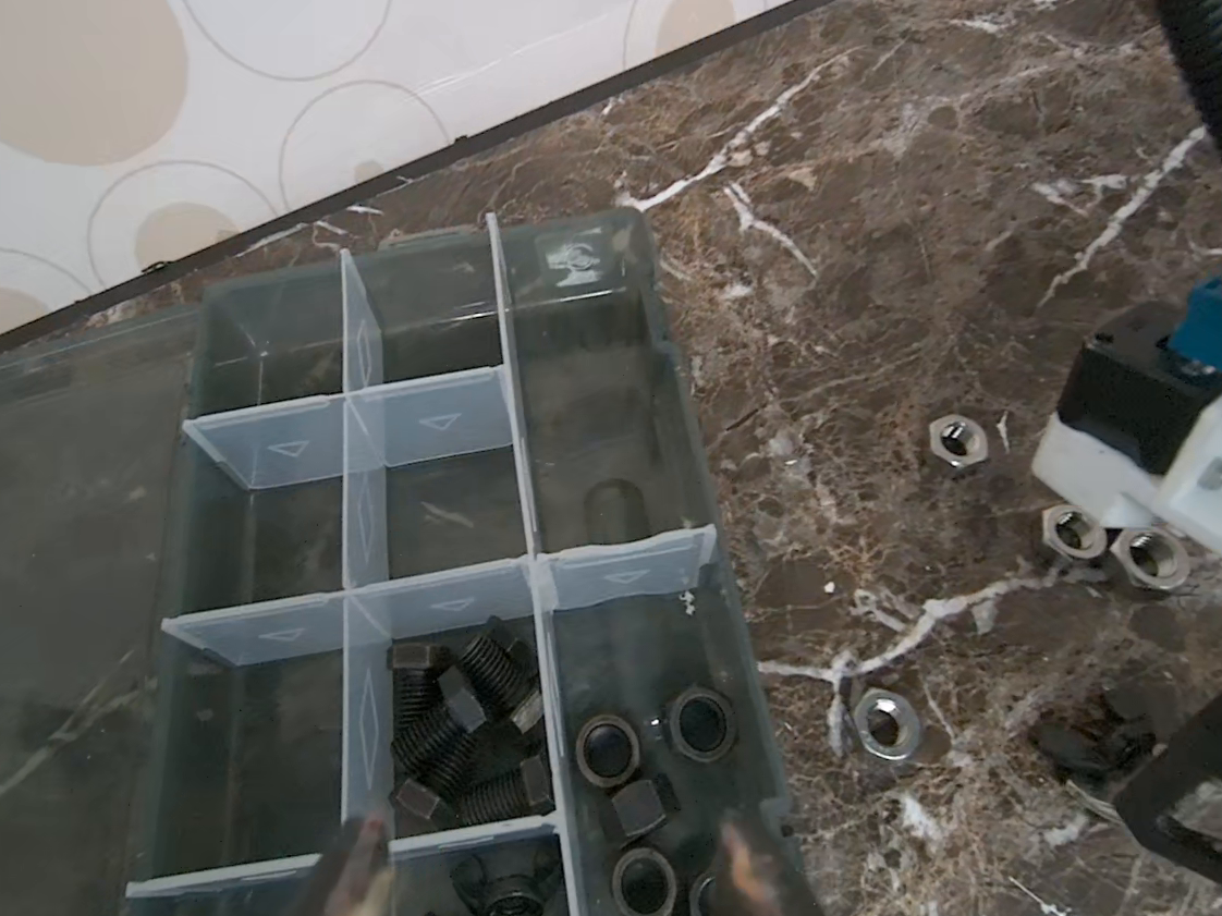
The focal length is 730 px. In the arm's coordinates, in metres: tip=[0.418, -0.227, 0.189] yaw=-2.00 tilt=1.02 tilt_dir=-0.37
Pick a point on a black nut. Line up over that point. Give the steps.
Black nut: pixel (700, 713)
Going straight down, the gripper lands at: (604, 890)
Error right in the image ~ 0.036 m
Error up in the image ~ 0.049 m
Image right, in the arm's axes = (cos(yaw), sin(yaw)) = (cos(-2.00), sin(-2.00)) = (-0.416, -0.909)
Image up, in the arm's axes = (-sin(yaw), cos(yaw)) = (0.909, -0.416)
Move = error right * image right + error up * image up = 0.036 * (-0.416, -0.909) + 0.049 * (0.909, -0.416) = (0.030, -0.053) m
Target = tip + move = (0.418, -0.227) + (0.030, -0.053) = (0.448, -0.280) m
Distance to move = sqrt(0.030**2 + (-0.053)**2) = 0.061 m
Lined up before the move (within 0.02 m)? 0.061 >= 0.02, so no
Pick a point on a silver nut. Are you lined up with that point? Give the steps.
Silver nut: pixel (954, 432)
Going straight down, the gripper lands at: (604, 890)
Error right in the image ~ 0.152 m
Error up in the image ~ 0.153 m
Image right, in the arm's axes = (cos(yaw), sin(yaw)) = (cos(-2.00), sin(-2.00)) = (-0.416, -0.909)
Image up, in the arm's axes = (-sin(yaw), cos(yaw)) = (0.909, -0.416)
Move = error right * image right + error up * image up = 0.152 * (-0.416, -0.909) + 0.153 * (0.909, -0.416) = (0.076, -0.202) m
Target = tip + move = (0.418, -0.227) + (0.076, -0.202) = (0.494, -0.429) m
Distance to move = sqrt(0.076**2 + (-0.202)**2) = 0.216 m
Lined up (within 0.02 m)? 0.216 >= 0.02, so no
